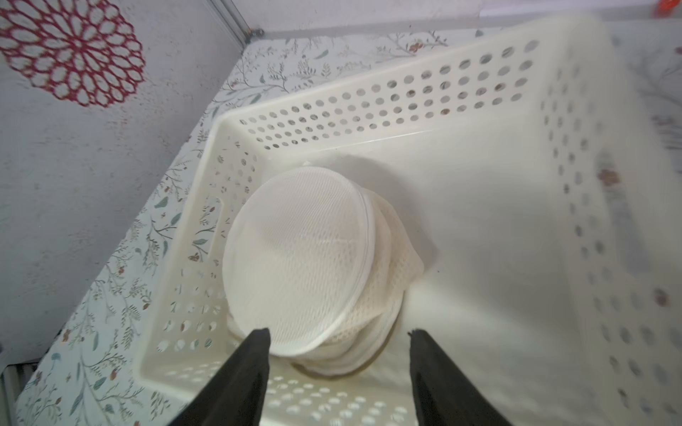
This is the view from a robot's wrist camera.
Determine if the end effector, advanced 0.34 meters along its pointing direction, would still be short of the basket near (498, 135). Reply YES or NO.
NO
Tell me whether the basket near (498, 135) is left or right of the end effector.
right
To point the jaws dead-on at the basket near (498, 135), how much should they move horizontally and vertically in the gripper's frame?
0.152 meters to the right, 0.044 meters up
